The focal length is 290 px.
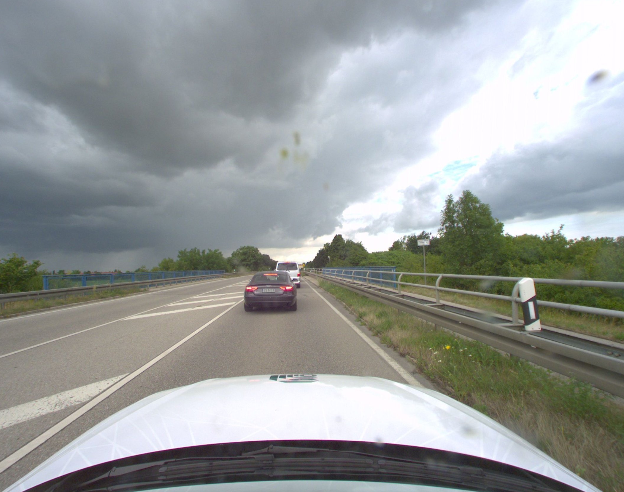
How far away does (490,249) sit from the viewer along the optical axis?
1294cm

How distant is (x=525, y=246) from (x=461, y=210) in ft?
9.82

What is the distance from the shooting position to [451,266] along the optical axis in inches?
540

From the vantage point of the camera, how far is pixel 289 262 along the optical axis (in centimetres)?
2045

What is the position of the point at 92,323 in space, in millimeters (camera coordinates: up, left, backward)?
(-2196, 6363, -7689)

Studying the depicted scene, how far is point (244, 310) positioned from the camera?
9.85 metres

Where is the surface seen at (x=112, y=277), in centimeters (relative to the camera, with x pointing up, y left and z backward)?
(-198, 1266, -1718)

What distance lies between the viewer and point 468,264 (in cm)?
1374

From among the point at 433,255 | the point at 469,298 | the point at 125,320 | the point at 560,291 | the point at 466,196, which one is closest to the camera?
the point at 125,320

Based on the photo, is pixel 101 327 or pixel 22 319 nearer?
pixel 101 327

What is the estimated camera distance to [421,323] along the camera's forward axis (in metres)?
6.04

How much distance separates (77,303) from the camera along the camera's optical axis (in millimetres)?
11760

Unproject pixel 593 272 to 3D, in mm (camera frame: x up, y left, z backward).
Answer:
(-731, -7283, -8100)

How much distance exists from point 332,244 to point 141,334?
49622 mm

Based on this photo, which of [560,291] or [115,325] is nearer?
[115,325]

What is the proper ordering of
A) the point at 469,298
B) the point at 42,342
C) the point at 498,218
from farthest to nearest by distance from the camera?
the point at 498,218
the point at 469,298
the point at 42,342

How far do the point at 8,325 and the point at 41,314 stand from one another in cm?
217

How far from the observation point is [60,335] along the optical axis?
6.08 meters

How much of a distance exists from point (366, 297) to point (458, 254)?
5273 mm

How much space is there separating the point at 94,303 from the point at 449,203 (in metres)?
17.3

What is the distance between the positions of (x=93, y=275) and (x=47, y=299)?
4.43 metres

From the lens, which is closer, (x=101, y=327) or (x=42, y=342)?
(x=42, y=342)

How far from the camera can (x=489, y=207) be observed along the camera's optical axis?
555 inches
